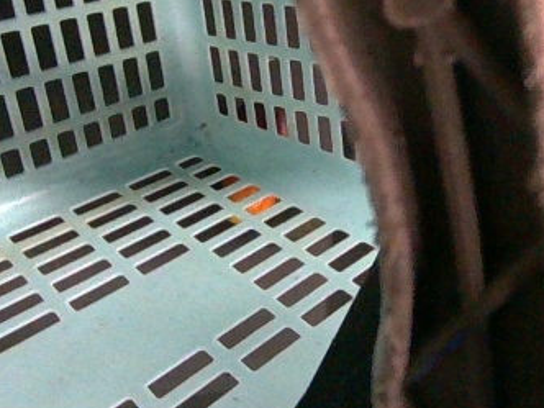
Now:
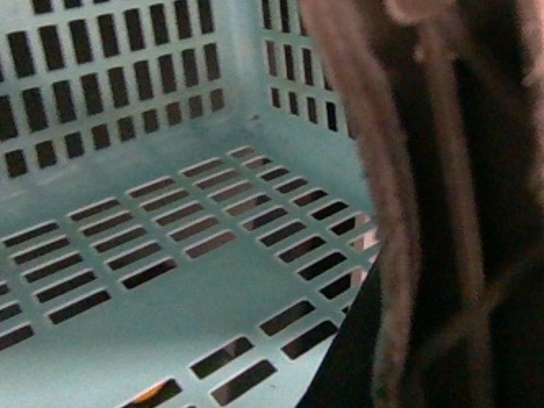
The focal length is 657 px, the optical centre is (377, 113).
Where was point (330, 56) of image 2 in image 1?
moved
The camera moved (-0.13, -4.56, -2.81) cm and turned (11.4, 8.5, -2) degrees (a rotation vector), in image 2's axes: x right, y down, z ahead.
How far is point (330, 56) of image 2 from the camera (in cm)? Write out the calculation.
Same point in image 1: it moved, so can't triangulate
Estimated depth ≈ 7.7 cm
